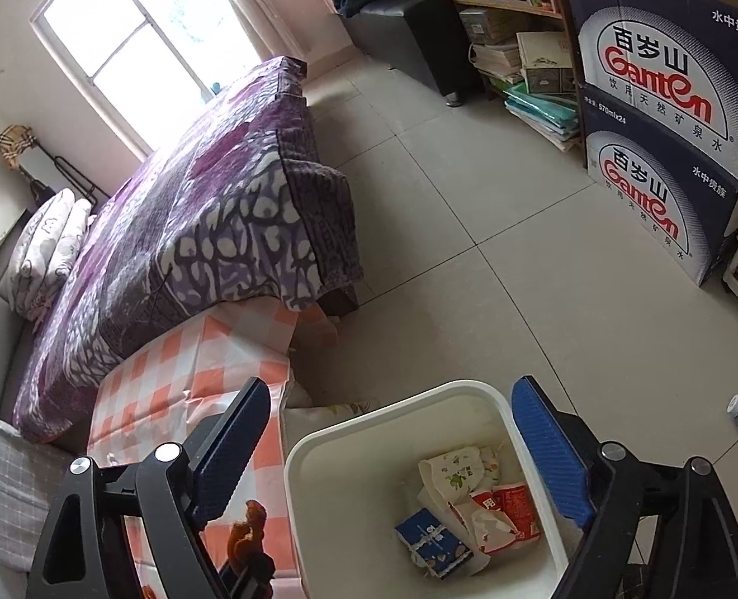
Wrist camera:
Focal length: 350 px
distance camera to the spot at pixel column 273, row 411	36.1 cm.
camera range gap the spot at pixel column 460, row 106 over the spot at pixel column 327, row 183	47.6 cm.
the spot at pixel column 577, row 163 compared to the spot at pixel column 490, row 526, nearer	The spot at pixel column 490, row 526.
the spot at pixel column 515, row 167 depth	74.2 cm.
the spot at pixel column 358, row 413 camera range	52.9 cm.
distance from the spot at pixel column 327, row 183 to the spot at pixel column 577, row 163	58.6 cm.
